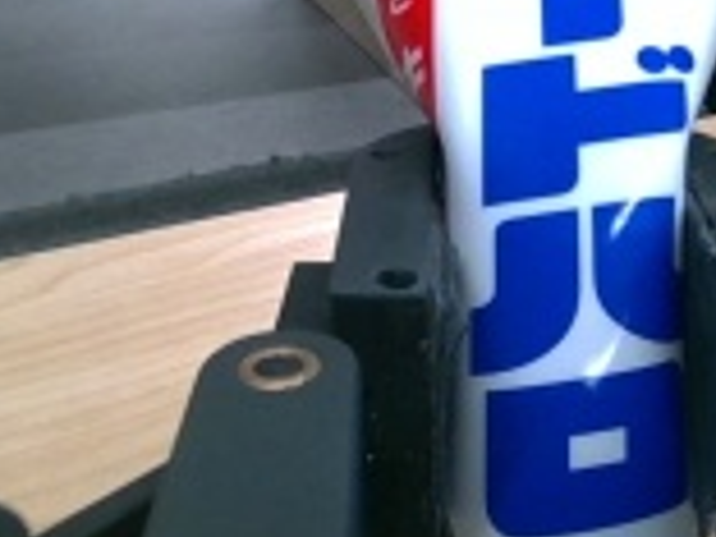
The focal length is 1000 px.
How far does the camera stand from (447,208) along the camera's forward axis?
90mm

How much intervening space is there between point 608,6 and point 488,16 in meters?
0.010

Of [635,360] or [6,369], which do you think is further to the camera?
[6,369]

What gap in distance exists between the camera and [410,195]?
89 millimetres

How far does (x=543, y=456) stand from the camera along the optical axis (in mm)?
89

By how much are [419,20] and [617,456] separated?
4.2 centimetres

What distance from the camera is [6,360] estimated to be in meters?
0.352

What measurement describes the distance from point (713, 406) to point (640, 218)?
0.056 ft

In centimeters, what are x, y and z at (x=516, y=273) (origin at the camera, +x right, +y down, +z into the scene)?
(1.4, 0.0, 8.8)

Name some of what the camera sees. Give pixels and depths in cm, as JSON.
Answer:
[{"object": "upright toothpaste tube", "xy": [576, 181], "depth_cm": 8.6}]

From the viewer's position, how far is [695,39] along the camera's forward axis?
0.083 m

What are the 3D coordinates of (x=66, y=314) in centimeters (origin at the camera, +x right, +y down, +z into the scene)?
(-10.3, 1.5, 37.1)

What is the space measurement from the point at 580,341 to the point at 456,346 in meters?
0.011

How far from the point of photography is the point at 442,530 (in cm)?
8.8

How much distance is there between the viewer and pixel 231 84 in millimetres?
1674

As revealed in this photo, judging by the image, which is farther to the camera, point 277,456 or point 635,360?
point 635,360

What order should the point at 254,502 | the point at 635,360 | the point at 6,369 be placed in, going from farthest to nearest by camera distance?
1. the point at 6,369
2. the point at 635,360
3. the point at 254,502

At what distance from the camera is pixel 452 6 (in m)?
0.085
